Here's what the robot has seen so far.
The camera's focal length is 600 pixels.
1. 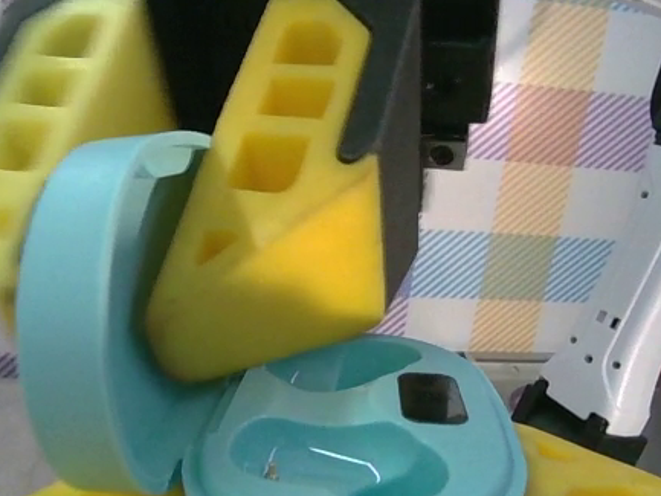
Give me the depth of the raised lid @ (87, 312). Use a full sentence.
From where the picture was taken, the raised lid @ (87, 312) is about 6.1 centimetres away.
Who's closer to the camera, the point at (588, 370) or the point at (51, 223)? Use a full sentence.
Checking the point at (588, 370) against the point at (51, 223), the one with less depth is the point at (51, 223).
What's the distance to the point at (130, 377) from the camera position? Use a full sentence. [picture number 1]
Relative to the camera, the point at (130, 377) sits at a depth of 6.7 centimetres.
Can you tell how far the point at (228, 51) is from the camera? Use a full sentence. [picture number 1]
The photo places the point at (228, 51) at a depth of 13.2 centimetres.
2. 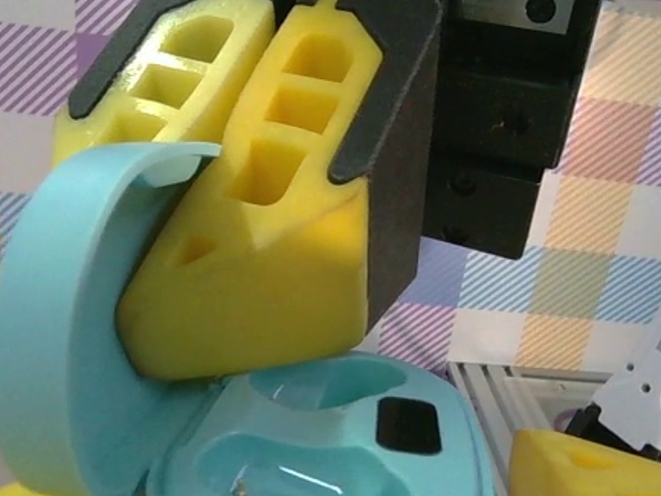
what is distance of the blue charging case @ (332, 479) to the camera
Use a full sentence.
In camera coordinates, the blue charging case @ (332, 479) has a depth of 7.1 centimetres.
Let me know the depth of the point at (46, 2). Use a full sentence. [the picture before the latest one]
The camera is separated from the point at (46, 2) by 11.0 centimetres.
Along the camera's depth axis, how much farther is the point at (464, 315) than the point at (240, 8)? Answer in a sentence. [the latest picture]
The distance from the camera to the point at (464, 315) minus the distance to the point at (240, 8) comes out to 62.1 centimetres.
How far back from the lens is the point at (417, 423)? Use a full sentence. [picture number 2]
The range from the camera to the point at (417, 423) is 7.8 centimetres.
